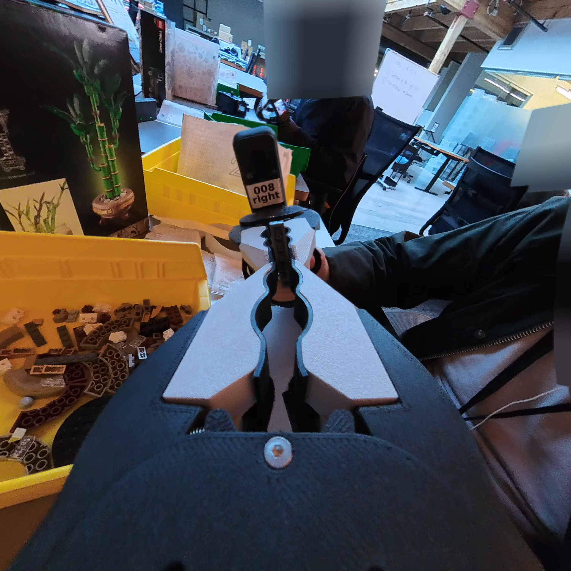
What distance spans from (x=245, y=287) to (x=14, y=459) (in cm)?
24.5

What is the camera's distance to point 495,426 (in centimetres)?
31.7

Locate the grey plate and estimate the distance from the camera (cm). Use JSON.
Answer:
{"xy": [276, 242], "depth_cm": 13.6}

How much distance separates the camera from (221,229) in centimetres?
47.0

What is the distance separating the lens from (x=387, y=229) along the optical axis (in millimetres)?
2738

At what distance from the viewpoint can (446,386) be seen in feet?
1.28

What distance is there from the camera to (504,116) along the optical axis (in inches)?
174.04

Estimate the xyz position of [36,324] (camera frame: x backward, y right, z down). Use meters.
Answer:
(-0.265, -0.276, 0.043)

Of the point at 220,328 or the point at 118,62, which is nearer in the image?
the point at 220,328

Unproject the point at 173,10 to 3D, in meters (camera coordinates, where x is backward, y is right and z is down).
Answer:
(-4.620, -2.160, -5.308)

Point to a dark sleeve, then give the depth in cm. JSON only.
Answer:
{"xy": [432, 278], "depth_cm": 40.4}

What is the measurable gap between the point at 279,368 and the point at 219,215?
12.13 inches

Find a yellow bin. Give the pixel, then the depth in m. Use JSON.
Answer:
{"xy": [92, 268], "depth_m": 0.269}

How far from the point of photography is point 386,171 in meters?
4.38

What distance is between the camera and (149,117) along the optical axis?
81.7cm

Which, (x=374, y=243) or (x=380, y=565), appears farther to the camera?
(x=374, y=243)

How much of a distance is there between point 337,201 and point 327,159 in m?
0.26

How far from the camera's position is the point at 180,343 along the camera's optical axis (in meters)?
0.08

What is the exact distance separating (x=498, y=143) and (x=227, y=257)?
618.2 centimetres

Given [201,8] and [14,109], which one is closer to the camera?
[14,109]
